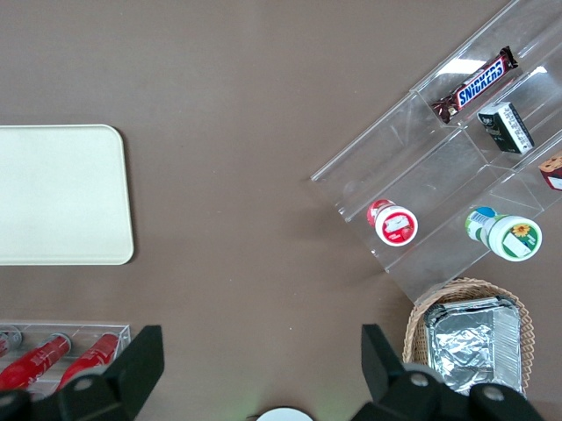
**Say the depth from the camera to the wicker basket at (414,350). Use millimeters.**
627

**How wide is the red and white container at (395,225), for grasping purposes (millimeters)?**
47

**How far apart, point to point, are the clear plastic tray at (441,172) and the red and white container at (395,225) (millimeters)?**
244

